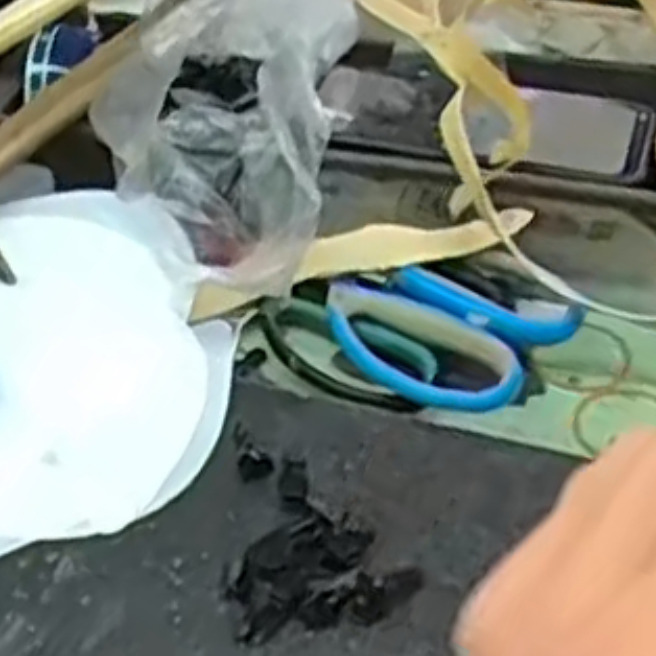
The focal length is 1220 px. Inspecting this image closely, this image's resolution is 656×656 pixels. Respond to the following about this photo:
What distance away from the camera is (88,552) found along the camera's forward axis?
1.366 feet

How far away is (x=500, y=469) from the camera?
0.450 m

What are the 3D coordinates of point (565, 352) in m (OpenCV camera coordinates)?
(0.102, 0.010, 0.540)

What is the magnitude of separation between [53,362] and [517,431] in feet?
0.621

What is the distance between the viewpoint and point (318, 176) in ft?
1.805

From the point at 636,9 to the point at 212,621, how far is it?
1.301 ft

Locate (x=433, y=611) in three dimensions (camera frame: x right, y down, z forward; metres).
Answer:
(0.033, 0.091, 0.402)

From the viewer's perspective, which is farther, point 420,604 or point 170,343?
point 170,343

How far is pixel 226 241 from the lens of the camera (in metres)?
0.525

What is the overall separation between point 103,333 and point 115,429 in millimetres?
54

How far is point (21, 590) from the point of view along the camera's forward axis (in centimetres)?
40.3

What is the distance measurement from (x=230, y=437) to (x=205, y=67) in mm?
247

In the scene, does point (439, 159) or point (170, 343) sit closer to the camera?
point (170, 343)

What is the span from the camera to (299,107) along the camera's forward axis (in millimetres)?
560

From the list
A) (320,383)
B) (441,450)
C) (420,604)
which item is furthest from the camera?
(320,383)

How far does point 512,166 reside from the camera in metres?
0.542

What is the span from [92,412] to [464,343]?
0.157 meters

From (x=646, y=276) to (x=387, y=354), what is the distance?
0.127 metres

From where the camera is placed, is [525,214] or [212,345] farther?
[525,214]

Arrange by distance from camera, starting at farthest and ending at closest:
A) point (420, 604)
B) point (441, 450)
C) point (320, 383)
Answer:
point (320, 383) > point (441, 450) > point (420, 604)

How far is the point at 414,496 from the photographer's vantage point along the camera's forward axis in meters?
0.439

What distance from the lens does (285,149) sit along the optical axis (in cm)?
54.4

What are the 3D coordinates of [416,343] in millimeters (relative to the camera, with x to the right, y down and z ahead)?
(37, 6, 522)
